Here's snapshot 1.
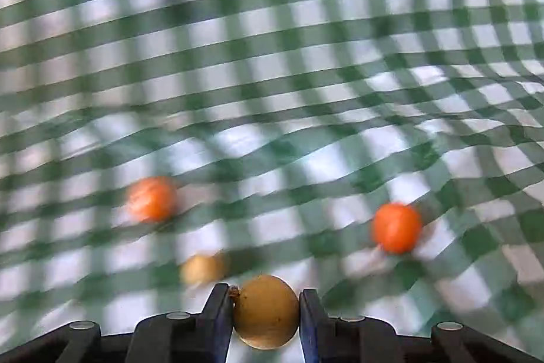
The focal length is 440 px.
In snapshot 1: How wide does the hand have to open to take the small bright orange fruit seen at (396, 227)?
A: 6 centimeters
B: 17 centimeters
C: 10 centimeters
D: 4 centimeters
D
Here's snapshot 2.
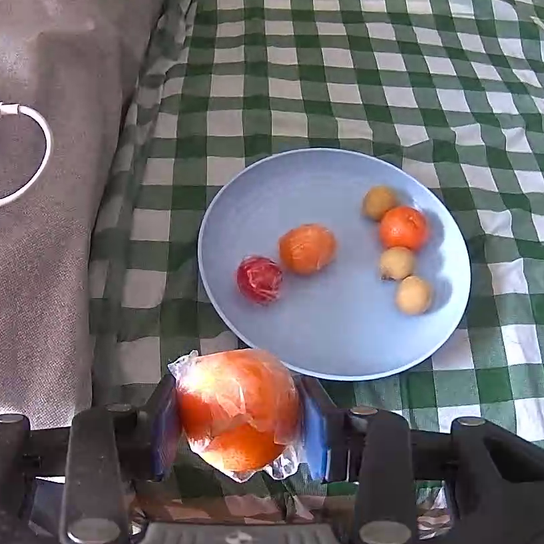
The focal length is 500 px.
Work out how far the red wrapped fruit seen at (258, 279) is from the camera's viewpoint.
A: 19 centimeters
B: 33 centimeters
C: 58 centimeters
B
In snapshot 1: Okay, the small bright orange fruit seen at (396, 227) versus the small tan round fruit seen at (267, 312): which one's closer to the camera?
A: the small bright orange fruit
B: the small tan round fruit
B
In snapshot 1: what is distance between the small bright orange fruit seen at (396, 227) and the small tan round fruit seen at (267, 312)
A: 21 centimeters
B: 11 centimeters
A
